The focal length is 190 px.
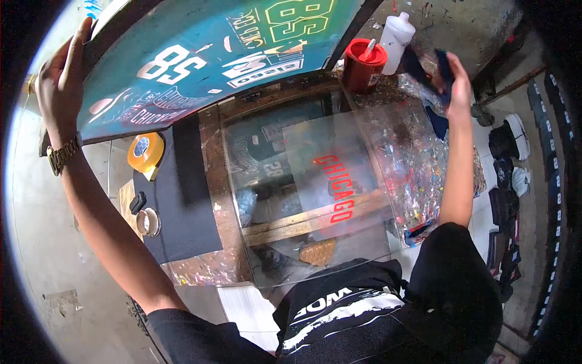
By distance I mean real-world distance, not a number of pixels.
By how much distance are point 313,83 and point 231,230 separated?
0.498 metres

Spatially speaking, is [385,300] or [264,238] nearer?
[385,300]

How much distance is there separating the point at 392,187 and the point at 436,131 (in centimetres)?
25.3

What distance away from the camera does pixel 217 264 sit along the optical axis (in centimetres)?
47.0

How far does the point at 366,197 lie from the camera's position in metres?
0.458

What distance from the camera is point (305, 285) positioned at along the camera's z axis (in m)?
0.425

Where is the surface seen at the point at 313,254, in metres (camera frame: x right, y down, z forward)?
(0.068, 0.243, 0.624)

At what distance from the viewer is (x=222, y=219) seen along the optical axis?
48.3cm

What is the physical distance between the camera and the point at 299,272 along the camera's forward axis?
0.553 metres

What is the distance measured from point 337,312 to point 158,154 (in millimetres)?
692

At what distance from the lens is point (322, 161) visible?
0.468 metres

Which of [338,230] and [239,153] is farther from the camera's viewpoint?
[239,153]

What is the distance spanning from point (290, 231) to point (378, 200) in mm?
240

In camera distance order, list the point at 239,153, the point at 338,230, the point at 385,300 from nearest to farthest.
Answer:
the point at 385,300 < the point at 338,230 < the point at 239,153

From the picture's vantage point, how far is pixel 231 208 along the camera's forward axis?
0.482 metres

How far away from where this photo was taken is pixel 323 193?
0.460 metres

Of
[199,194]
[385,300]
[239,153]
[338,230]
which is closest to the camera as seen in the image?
[385,300]

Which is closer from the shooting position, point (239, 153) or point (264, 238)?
point (264, 238)

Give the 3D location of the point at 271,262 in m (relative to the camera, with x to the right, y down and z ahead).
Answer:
(-0.058, 0.201, 0.455)

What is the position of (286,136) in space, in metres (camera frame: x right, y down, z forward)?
(-0.029, -0.182, 0.681)

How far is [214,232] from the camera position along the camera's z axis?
47.8 cm

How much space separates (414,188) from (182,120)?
0.753 metres

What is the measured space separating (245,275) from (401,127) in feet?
1.977
